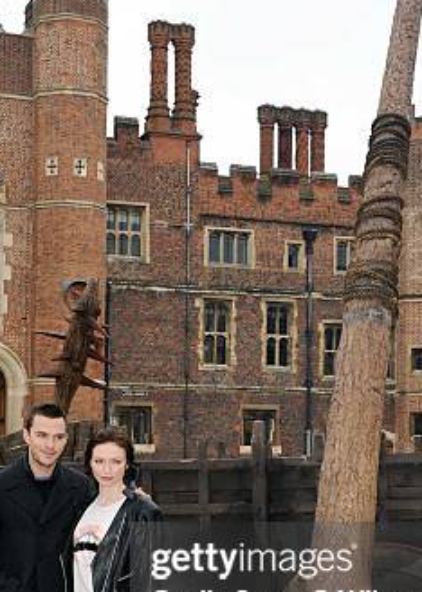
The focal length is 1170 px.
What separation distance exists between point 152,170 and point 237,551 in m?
27.2

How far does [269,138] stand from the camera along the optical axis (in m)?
36.0

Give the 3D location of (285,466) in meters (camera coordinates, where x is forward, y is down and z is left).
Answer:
(6.68, 0.98, -0.43)

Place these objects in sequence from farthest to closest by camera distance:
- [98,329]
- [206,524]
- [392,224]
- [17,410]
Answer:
[17,410]
[98,329]
[206,524]
[392,224]

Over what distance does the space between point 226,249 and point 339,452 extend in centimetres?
2902

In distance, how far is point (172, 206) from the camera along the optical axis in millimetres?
33393

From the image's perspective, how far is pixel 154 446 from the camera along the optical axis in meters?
32.2

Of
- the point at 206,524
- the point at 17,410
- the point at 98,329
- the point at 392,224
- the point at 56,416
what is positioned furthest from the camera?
the point at 17,410

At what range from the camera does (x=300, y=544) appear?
21.6 feet

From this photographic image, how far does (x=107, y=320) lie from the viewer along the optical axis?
32.1 metres

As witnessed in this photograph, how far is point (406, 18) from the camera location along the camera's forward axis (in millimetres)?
5895

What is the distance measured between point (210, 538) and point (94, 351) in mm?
7404

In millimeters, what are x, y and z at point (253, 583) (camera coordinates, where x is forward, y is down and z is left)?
(6709, 1667, -247)

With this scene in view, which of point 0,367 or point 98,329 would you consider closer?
point 98,329

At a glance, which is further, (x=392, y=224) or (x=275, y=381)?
(x=275, y=381)

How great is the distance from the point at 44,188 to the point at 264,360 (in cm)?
820

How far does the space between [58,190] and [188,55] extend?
651 cm

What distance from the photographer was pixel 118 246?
32896 millimetres

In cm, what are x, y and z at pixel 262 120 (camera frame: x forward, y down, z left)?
(3596, -528, -154)

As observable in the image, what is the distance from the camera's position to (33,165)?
3122 centimetres

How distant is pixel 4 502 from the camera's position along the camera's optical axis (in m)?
4.37

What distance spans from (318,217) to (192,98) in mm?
5078

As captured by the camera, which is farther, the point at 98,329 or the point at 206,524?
the point at 98,329
